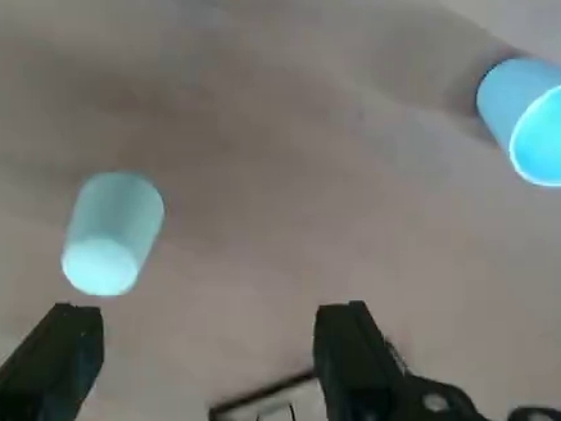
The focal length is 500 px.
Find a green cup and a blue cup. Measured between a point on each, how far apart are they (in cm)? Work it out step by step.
Green cup: pixel (112, 234), depth ≈ 36.7 cm
Blue cup: pixel (555, 120), depth ≈ 37.9 cm
Gap in the image plane ≈ 34.7 cm
Depth gap = 37.9 - 36.7 = 1.2 cm
Total distance = √(gap in the image plane² + depth gap²) = √(34.7² + 1.2²) = 34.7 cm
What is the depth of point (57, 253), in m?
0.46
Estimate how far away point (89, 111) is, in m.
0.40
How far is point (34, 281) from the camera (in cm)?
47.6
